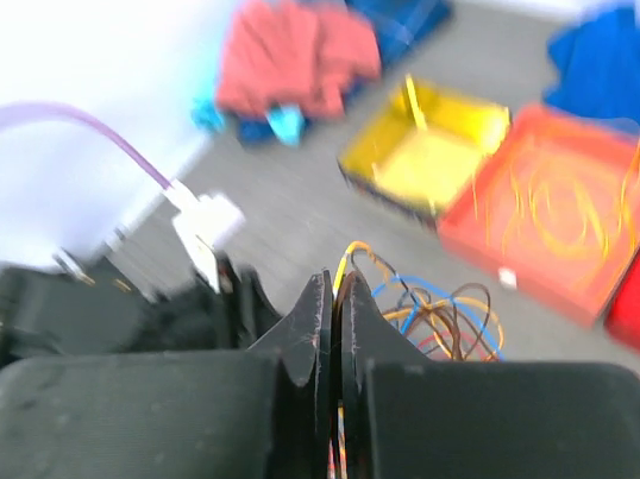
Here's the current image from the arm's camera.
What's the actual width across the red tray located at [539, 219]? Measure in centimeters. Roughly is fine. Format: JSON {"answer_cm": 19}
Distance between the red tray located at [539, 219] and the blue cloth located at [617, 70] please
Measure in centimeters. Roughly is fine. Format: JSON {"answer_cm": 21}
